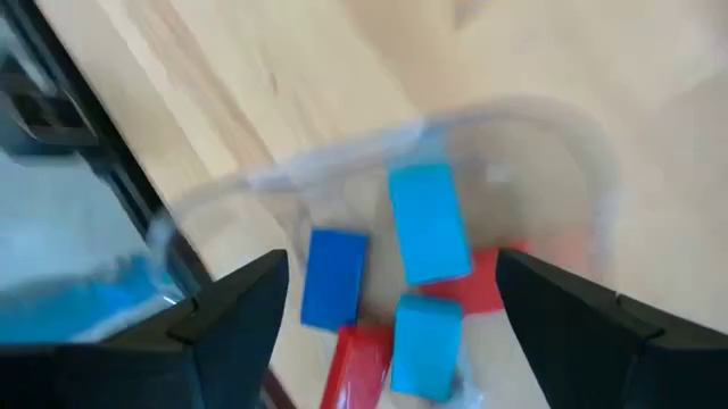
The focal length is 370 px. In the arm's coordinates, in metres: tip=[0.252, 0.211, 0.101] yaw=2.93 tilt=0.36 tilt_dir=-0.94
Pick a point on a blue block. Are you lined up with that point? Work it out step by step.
Blue block: pixel (428, 322)
Spot straight below the gripper: (427, 220)
Gap right in the image ~ 0.002 m
Gap up in the image ~ -0.055 m
Image right, in the arm's axes = (cos(yaw), sin(yaw)) = (cos(2.93), sin(2.93)) = (-0.978, 0.210)
Image up, in the arm's axes = (-sin(yaw), cos(yaw)) = (-0.210, -0.978)
Move = gap right * image right + gap up * image up = 0.002 * (-0.978, 0.210) + (-0.055) * (-0.210, -0.978) = (0.010, 0.054) m
Goal = tip + move = (0.252, 0.211) + (0.010, 0.054) = (0.262, 0.265) m
Length of the move = sqrt(0.010**2 + 0.054**2) = 0.055 m
Lined up (within 0.02 m)? 0.055 >= 0.02, so no
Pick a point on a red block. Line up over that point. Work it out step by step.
Red block: pixel (362, 357)
Spot straight below the gripper: (427, 220)
Gap right in the image ~ -0.035 m
Gap up in the image ~ -0.081 m
Image right, in the arm's axes = (cos(yaw), sin(yaw)) = (cos(2.93), sin(2.93)) = (-0.978, 0.210)
Image up, in the arm's axes = (-sin(yaw), cos(yaw)) = (-0.210, -0.978)
Move = gap right * image right + gap up * image up = -0.035 * (-0.978, 0.210) + (-0.081) * (-0.210, -0.978) = (0.051, 0.072) m
Goal = tip + move = (0.252, 0.211) + (0.051, 0.072) = (0.303, 0.283) m
Length of the move = sqrt(0.051**2 + 0.072**2) = 0.088 m
Lined up before the move (within 0.02 m)? 0.088 >= 0.02, so no
